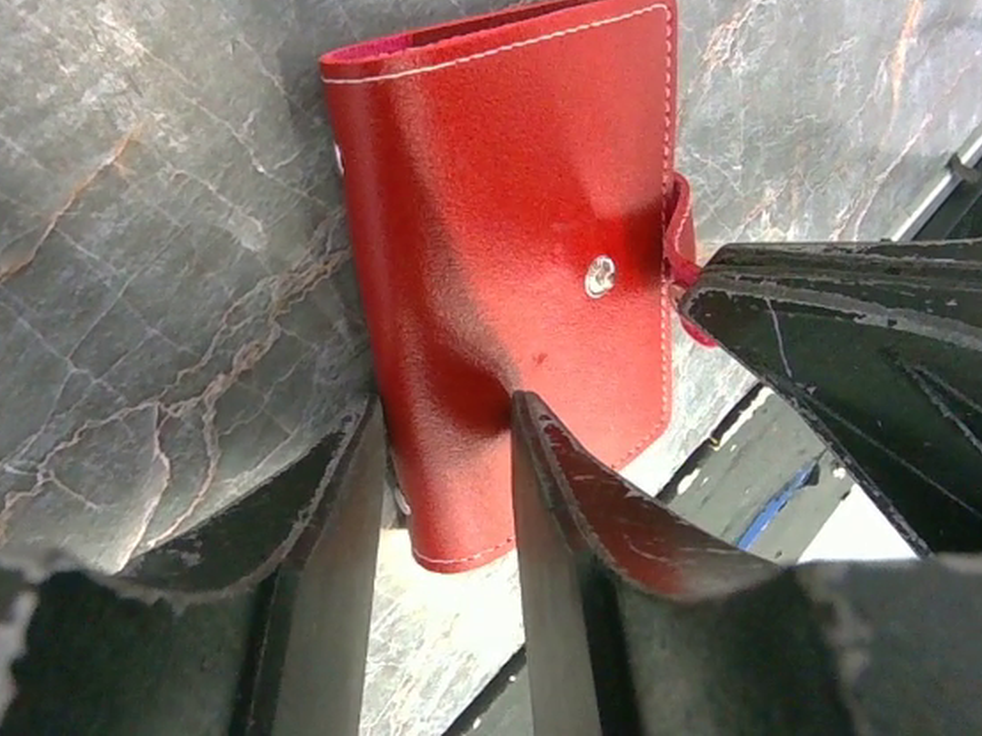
Is the target, the wallet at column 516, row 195, left or right of where the fingers are? Answer: Right.
Would the hand remain short of the wallet following a 0.04 meters forward move along its axis? (Y/N) Answer: N.
